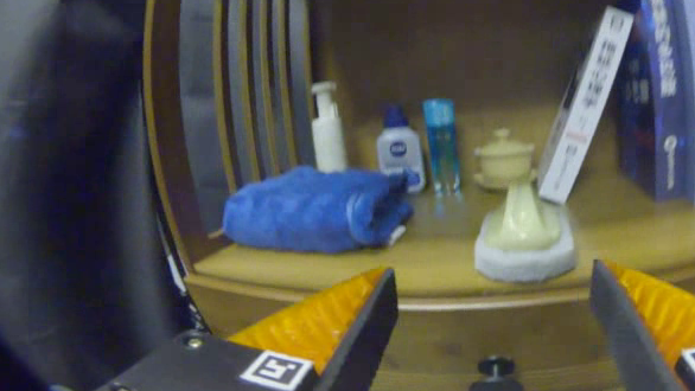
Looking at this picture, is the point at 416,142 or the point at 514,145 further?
the point at 416,142

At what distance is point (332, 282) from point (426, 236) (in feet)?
0.379

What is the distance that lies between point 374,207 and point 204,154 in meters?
0.512

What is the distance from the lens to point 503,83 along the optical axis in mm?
517

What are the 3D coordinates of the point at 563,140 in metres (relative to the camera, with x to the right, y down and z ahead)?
(0.226, -0.063, 0.359)

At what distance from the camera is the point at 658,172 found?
11.59 inches

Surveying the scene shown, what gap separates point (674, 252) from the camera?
210 millimetres

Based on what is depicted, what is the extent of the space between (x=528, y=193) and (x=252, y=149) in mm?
319

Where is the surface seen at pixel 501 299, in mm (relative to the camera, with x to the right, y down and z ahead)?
(98, 86, 247)

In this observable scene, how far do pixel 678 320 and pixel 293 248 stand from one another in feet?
1.067

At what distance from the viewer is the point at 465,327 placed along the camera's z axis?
10.04 inches

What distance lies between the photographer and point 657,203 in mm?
299

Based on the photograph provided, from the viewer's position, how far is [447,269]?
11.66 inches

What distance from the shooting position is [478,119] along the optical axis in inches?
21.59

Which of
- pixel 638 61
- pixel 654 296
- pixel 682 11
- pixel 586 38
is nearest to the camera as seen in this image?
pixel 654 296

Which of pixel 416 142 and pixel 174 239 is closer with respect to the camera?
pixel 174 239

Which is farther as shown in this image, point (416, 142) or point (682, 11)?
point (416, 142)

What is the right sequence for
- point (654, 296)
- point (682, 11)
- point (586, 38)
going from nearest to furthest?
point (654, 296) < point (682, 11) < point (586, 38)

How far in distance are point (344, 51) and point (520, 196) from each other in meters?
0.436

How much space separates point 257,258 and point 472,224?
0.220m

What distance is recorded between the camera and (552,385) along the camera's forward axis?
24.4 centimetres

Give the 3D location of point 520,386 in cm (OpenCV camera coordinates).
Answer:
(10.6, 16.9, 23.6)

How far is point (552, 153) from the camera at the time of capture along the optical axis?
15.57 inches
